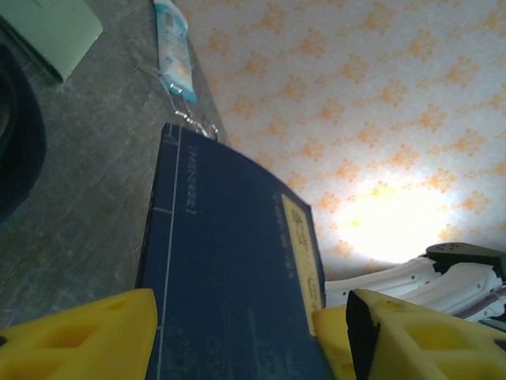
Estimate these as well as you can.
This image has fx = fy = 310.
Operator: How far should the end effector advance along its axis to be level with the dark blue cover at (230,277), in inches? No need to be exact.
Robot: roughly 1 inch
